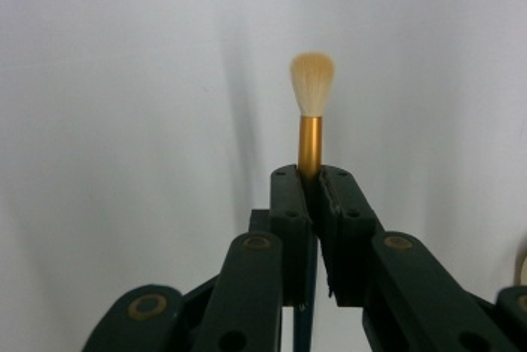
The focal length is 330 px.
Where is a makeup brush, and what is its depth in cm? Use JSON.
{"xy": [310, 66], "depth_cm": 7.7}
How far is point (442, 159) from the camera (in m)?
0.156
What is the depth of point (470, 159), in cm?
15.7
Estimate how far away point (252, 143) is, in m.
0.144
